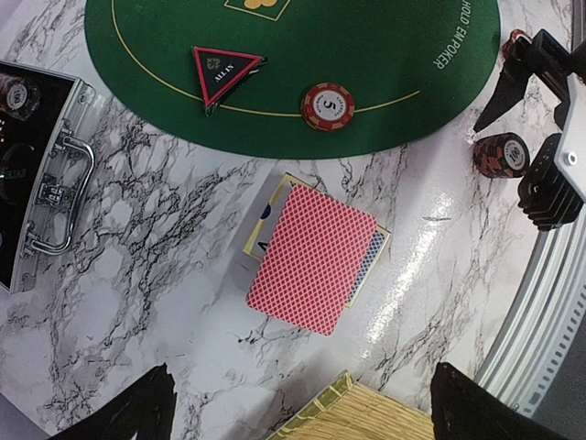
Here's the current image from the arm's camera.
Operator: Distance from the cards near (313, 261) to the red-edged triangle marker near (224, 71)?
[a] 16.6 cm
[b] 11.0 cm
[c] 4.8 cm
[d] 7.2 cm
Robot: [a]
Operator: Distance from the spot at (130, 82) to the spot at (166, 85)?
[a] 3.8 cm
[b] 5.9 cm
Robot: [a]
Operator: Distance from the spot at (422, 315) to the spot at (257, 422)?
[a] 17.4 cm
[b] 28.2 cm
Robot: [a]
